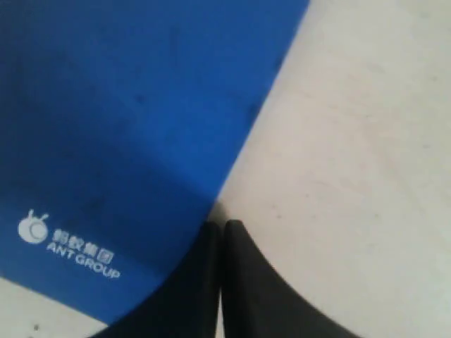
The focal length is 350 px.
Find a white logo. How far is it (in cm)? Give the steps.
Position in the image: (33, 232)
Opposite edges: (32, 243), (33, 212)
Size in pixels = √((33 - 32)² + (243 - 212)²) = 31 px
Actual size ≈ 1.0 cm
Depth = focal length × actual size / size in pixels = 350 × 1.0 / 31 = 11.3 cm
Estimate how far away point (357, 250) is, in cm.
12.1
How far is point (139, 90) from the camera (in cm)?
10.7
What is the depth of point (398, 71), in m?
0.11
